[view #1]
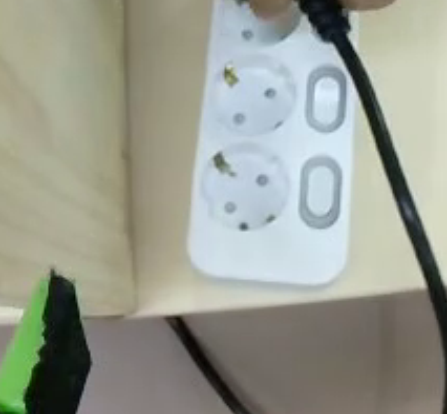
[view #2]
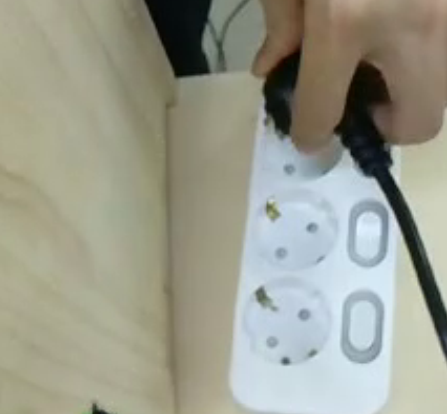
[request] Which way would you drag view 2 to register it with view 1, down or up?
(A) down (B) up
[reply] B
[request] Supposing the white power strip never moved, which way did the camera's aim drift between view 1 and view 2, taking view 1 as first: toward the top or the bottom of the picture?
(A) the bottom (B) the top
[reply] B
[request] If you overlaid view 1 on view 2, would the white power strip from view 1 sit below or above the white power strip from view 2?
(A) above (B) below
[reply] A
